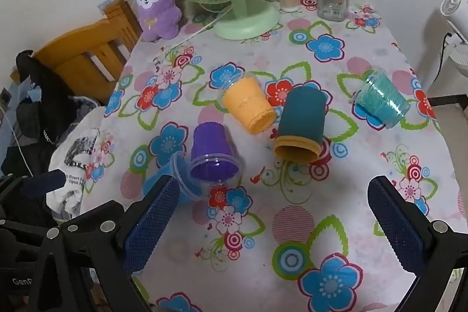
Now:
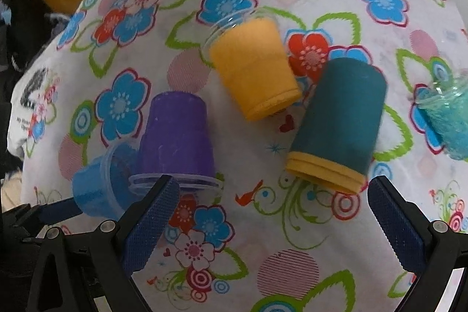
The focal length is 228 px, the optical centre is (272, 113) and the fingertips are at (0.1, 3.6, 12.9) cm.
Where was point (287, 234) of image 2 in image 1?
[285, 196]
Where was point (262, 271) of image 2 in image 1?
[274, 224]
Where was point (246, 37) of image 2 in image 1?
[240, 87]
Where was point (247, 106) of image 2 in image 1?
[247, 123]
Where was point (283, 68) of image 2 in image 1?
[262, 100]
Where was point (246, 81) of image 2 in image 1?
[244, 110]
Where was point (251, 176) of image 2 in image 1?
[257, 165]
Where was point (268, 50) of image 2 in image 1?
[254, 92]
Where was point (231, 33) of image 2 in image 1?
[231, 88]
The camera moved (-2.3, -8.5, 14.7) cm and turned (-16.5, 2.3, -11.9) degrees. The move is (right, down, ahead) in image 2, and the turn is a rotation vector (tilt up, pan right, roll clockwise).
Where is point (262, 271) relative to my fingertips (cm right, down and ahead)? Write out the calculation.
Same point in image 1: (274, 224)
Lens distortion: too large to triangulate
Depth: about 17.5 cm
Right of the camera: about -1.0 cm
Down from the camera: about 14.8 cm
From the fingertips = (right, down, depth) - fingertips = (-1.0, 14.8, 17.5) - (0.1, 3.6, 12.9) = (-1.1, 11.2, 4.6) cm
Between the fingers? no
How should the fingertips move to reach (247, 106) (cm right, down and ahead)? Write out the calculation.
Same point in image 1: (247, 123)
Lens distortion: small
Without the rotation = (247, 123) rotated by (16.5, -2.3, 11.9) degrees = (242, 50)
Parallax in y = 50 - 106 = -56 px
Pixels from centre = 50 - 113 = -63 px
Depth = (focal length * move down - pixels from centre * move ahead) / parallax = (228 * (-8.5) - (-63) * 14.7) / (-56) = (-1938 - (-926.1)) / (-56) = -1011.9 / (-56) = 18.1 cm
Right of the camera = (x - centre x) * depth / focal length = (247 - 272) * 18.1 / 228 = -2.0 cm
Down from the camera = (y - centre y) * depth / focal length = (106 - 113) * 18.1 / 228 = -0.6 cm
From the fingertips = (right, down, depth) - fingertips = (-2.0, -0.6, 18.1) - (0.1, 3.6, 12.9) = (-2.1, -4.2, 5.2) cm
Between the fingers? no
